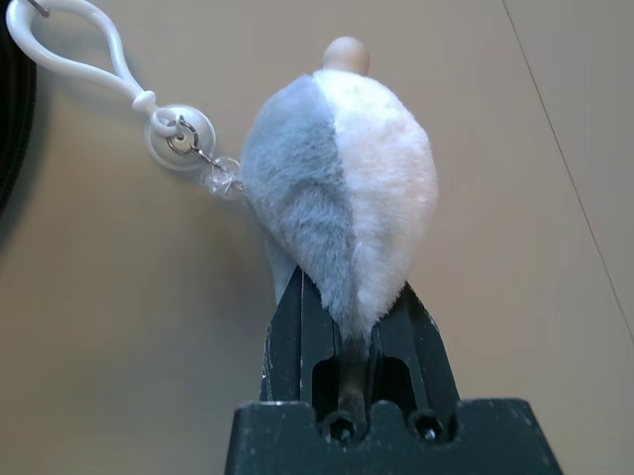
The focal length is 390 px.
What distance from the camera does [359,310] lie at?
89mm

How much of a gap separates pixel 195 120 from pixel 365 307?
0.078 metres

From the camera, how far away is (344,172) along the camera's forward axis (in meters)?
0.091

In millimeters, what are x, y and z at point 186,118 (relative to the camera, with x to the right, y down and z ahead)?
(-38, -37, 119)

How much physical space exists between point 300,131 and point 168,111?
0.150 feet

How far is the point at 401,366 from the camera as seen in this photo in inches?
3.11

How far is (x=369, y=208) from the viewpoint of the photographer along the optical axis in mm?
90

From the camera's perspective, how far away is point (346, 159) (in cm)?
9.2

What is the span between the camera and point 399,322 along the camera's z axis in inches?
3.46

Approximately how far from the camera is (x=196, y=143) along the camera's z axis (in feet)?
0.394

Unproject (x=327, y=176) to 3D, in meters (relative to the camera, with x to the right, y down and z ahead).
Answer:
(0.004, -0.014, 0.092)

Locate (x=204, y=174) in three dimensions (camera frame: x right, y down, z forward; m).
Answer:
(-0.033, -0.020, 0.121)

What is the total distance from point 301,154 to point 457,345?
0.122 meters

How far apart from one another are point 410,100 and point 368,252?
0.369 feet

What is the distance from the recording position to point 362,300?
0.292 feet

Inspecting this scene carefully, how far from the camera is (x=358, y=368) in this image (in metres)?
0.088
